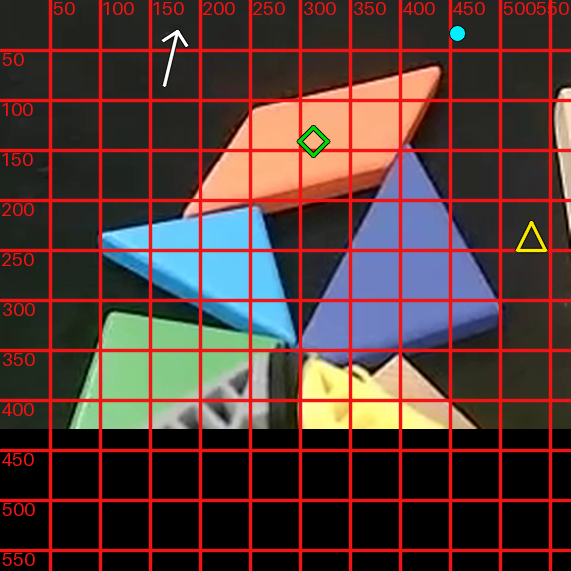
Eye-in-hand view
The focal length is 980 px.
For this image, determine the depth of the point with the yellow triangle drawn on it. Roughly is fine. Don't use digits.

Twenty-one centimetres

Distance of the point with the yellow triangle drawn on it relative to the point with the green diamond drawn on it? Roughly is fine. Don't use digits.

Five centimetres

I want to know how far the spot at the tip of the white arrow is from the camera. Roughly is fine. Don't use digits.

Twenty-four centimetres

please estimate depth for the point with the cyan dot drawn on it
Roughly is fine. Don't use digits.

Twenty-four centimetres

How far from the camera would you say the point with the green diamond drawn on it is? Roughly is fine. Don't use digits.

Twenty-one centimetres

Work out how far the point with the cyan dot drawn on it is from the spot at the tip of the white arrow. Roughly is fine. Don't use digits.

Seven centimetres

